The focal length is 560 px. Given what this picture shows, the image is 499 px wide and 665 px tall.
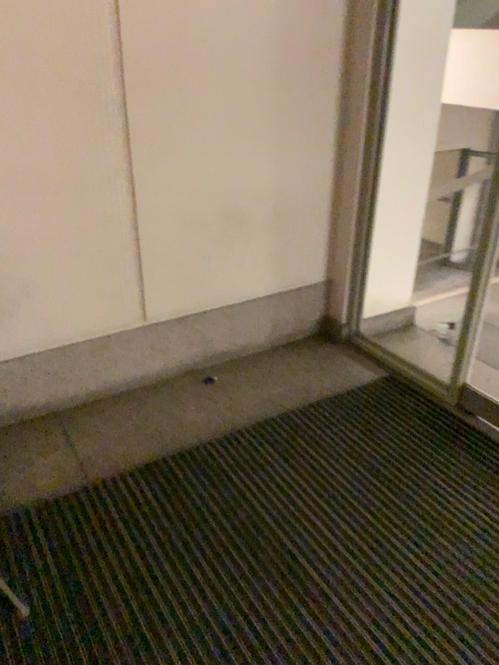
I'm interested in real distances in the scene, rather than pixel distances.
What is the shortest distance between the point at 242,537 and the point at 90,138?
1412 millimetres

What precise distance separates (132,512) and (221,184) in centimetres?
129

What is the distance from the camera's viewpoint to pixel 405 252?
2.85 m

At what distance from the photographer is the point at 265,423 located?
2.22 m

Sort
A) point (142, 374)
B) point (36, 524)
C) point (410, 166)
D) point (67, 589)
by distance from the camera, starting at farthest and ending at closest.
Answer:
point (410, 166), point (142, 374), point (36, 524), point (67, 589)

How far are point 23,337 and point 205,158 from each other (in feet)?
3.19

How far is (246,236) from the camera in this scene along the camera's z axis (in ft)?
7.98

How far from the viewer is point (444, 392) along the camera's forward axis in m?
2.34

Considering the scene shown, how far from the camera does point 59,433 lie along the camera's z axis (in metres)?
2.14

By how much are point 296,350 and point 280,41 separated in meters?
1.36

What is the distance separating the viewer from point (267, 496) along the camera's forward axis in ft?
6.12

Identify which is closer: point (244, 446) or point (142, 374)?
point (244, 446)

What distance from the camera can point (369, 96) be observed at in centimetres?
235

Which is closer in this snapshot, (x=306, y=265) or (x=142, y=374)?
(x=142, y=374)

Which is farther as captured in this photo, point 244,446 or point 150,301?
point 150,301

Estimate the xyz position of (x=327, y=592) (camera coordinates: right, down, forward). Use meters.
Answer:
(0.22, 0.74, 1.55)

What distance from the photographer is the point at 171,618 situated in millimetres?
1473

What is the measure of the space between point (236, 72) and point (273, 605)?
181cm

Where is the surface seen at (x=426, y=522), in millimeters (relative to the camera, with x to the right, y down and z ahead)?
(565, 626, 1772)

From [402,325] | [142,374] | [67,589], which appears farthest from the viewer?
[402,325]

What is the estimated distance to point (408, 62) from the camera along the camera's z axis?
2.37 meters

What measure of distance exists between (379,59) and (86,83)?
1.18 metres

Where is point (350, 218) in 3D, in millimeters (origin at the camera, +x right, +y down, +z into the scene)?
(479, -500, 2604)
